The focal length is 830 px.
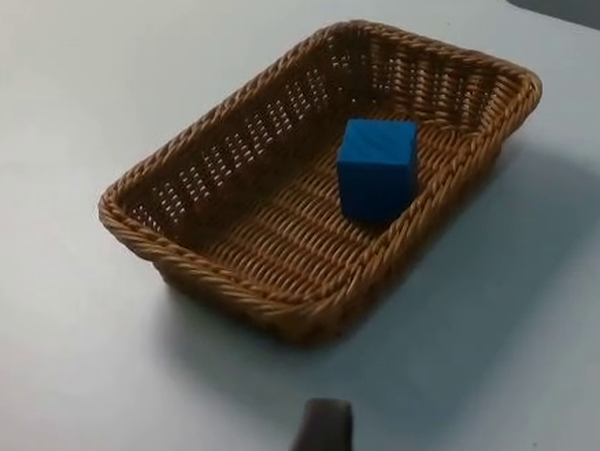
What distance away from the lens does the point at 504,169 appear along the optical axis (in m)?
0.645

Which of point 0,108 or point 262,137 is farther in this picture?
point 0,108

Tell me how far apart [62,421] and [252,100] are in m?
0.273

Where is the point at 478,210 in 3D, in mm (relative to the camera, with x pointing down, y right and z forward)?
(-11, 131, 611)

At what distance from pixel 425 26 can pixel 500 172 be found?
0.774ft

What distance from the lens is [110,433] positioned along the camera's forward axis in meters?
0.492

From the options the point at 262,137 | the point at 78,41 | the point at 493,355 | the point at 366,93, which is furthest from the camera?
the point at 78,41

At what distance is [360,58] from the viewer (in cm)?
70.6

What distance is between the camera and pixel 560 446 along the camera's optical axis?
1.507 feet

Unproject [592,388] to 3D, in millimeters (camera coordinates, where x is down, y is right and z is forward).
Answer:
(95, 171, 486)

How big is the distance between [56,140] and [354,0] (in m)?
0.343

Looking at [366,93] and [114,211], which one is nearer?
[114,211]

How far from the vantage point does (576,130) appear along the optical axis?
2.210 ft

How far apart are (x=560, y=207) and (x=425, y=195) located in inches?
5.18

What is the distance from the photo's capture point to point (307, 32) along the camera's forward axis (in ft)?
2.726

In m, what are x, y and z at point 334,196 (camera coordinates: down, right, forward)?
(-0.022, 0.026, 0.623)

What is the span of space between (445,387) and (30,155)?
1.341 ft

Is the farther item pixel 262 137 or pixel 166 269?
pixel 262 137

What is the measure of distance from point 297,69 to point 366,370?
27.2cm

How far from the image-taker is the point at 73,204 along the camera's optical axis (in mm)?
656

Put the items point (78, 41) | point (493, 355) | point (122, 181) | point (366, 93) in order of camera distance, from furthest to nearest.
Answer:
1. point (78, 41)
2. point (366, 93)
3. point (122, 181)
4. point (493, 355)

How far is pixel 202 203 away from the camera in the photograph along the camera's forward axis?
611mm

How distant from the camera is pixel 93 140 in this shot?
719 mm
